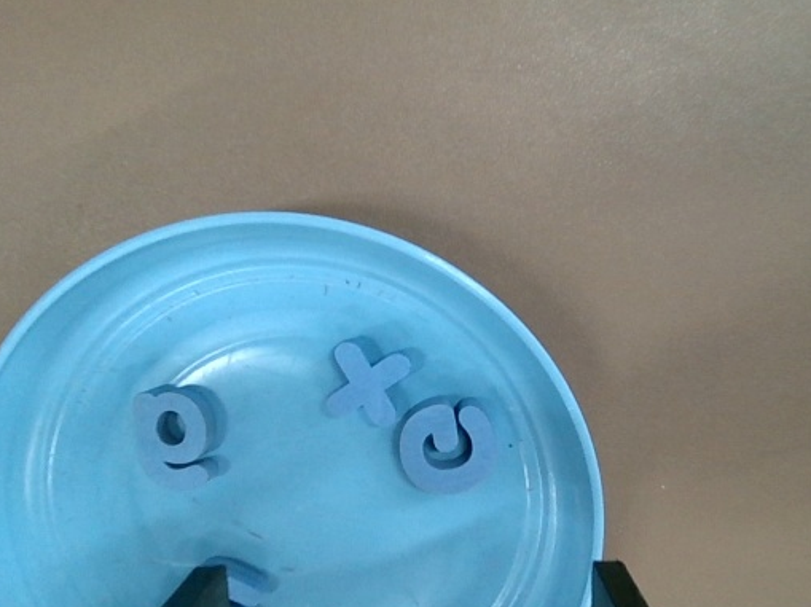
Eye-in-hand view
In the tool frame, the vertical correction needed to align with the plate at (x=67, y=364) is 5.2 cm up.
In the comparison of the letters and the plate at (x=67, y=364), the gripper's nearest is the letters.
